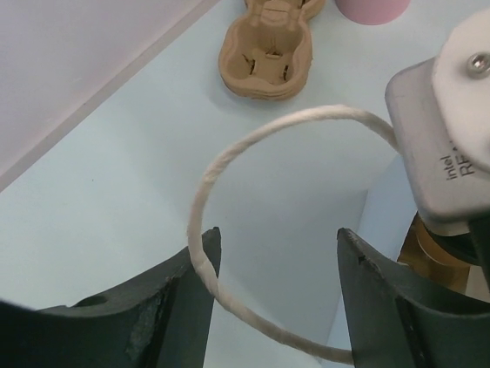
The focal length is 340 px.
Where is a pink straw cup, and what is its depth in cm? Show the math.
Pixel: (368, 4)
Edge pixels: (337, 5), (408, 5)
Apparent size = 408 - 337 = 71 px
Real size ≈ 9.5 cm
Distance = focal length × real size / apparent size = 340 × 9.5 / 71 = 45.5 cm
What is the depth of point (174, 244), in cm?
42.0
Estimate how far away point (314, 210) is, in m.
0.41
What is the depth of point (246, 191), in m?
0.43
